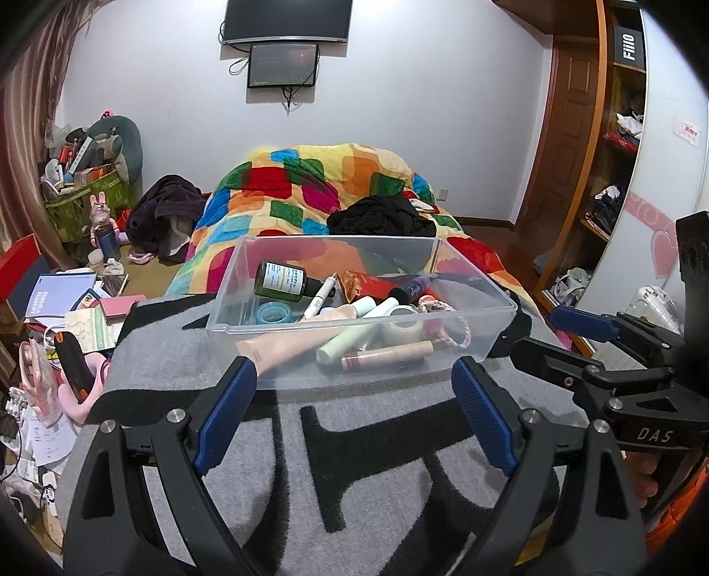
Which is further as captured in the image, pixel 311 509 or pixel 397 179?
pixel 397 179

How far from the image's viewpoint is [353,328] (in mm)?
185

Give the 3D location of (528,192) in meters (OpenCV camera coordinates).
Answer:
(1.563, -0.842, 1.987)

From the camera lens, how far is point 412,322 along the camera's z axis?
7.66 inches

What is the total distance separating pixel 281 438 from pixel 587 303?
154.9 centimetres

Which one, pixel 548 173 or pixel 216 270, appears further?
pixel 548 173

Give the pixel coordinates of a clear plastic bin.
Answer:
(472, 350)

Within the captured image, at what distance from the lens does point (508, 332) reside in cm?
30.1

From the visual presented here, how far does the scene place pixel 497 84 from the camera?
4.749ft

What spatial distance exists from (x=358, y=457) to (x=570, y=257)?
1691mm

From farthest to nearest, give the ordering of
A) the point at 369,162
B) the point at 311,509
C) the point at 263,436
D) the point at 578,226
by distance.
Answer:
the point at 578,226
the point at 369,162
the point at 263,436
the point at 311,509

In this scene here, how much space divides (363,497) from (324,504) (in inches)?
1.01

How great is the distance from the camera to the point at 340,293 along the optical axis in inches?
12.36

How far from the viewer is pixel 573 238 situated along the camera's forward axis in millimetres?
1139

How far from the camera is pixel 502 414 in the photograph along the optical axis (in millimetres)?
66

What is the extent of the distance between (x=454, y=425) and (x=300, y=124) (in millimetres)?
1734

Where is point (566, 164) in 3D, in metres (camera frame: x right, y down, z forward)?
(1.661, -0.955, 1.498)

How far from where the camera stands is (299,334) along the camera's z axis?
0.580ft
